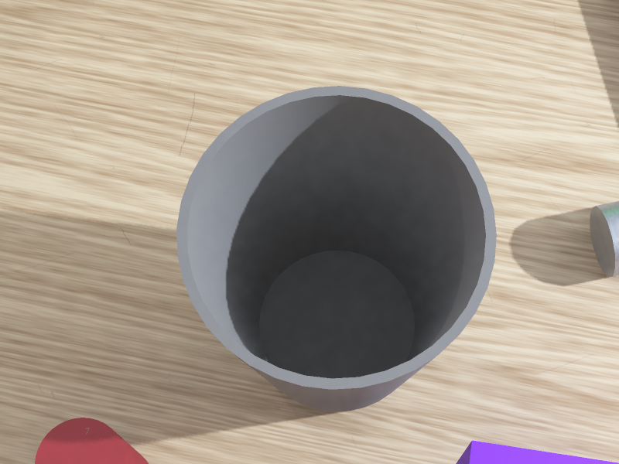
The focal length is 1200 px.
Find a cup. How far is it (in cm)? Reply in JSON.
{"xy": [336, 242], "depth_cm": 44.1}
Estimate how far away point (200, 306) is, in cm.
33.1
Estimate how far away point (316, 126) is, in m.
0.365
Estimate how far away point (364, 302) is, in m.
0.441
